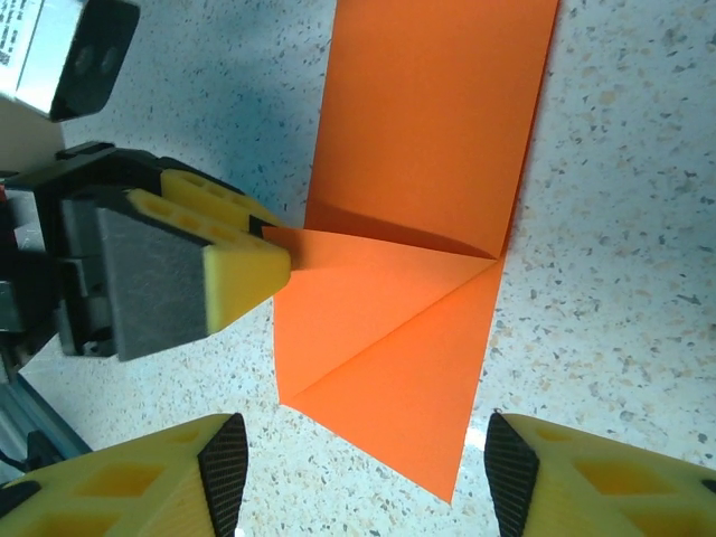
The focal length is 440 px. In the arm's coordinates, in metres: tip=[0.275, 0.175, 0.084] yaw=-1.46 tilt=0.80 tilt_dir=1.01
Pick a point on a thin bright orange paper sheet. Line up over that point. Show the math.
Thin bright orange paper sheet: pixel (386, 304)
Where the gripper would land: (503, 371)
Offset right in the image ≈ -0.045 m
Offset up in the image ≈ 0.022 m
Image right, in the arm's axes = (cos(yaw), sin(yaw)) = (cos(-1.46), sin(-1.46)) = (0.111, -0.994)
Image up, in the arm's axes = (-sin(yaw), cos(yaw)) = (0.994, 0.111)
Move = offset right * image right + offset up * image up = -0.045 * (0.111, -0.994) + 0.022 * (0.994, 0.111) = (0.017, 0.047) m
New position = tip + move = (0.275, 0.175) + (0.017, 0.047) = (0.292, 0.222) m
Length of the move = sqrt(0.017^2 + 0.047^2) = 0.050 m
Already lined up (within 0.02 m)? 0.050 >= 0.02, so no
